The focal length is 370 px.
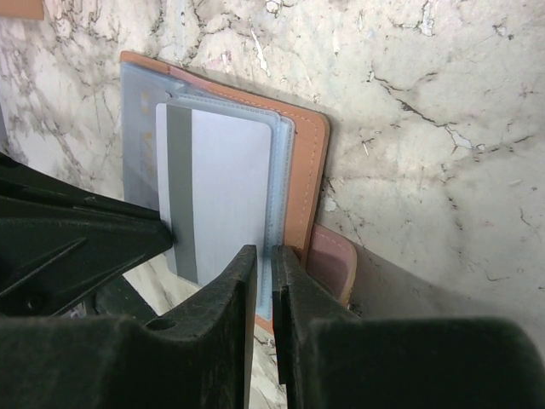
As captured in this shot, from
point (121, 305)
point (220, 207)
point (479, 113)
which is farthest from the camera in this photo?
point (121, 305)

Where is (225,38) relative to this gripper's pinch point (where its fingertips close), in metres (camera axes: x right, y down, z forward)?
(-0.017, -0.088, 0.004)

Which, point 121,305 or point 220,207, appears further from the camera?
point 121,305

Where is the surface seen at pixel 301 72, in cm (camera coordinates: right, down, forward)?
(1.0, -4.6, 12.8)

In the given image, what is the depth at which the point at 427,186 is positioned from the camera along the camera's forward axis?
104 mm

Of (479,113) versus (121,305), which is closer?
(479,113)

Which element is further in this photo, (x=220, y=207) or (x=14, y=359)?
(x=220, y=207)

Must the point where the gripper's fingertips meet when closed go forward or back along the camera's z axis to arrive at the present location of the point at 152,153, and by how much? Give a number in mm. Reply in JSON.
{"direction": "forward", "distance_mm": 41}

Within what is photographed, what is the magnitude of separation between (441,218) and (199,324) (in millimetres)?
72

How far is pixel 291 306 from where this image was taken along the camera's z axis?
8.6 centimetres

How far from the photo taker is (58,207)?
16.2 cm

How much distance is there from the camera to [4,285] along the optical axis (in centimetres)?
16.7

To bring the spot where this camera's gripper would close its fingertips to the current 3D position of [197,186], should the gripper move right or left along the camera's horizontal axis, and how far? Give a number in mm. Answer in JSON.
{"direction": "left", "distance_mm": 31}

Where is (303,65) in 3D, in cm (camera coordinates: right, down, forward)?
(1.1, -4.8, 12.7)

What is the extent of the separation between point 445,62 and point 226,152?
0.085 metres

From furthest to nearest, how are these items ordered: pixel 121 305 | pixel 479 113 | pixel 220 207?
1. pixel 121 305
2. pixel 220 207
3. pixel 479 113

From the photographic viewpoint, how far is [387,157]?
4.39 inches

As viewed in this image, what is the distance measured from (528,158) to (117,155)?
25.5 centimetres

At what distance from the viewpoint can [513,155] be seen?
8.7cm

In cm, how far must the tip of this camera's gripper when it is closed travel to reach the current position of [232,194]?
2.8

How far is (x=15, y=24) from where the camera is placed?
39.0 centimetres

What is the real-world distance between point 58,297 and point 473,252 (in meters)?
0.179

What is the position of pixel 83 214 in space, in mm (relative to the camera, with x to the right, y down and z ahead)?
(-83, 4, 163)

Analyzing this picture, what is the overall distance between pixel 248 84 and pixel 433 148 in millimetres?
80

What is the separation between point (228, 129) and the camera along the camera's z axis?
0.144m

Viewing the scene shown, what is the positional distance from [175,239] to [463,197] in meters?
0.133

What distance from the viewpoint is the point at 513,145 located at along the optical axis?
0.086m
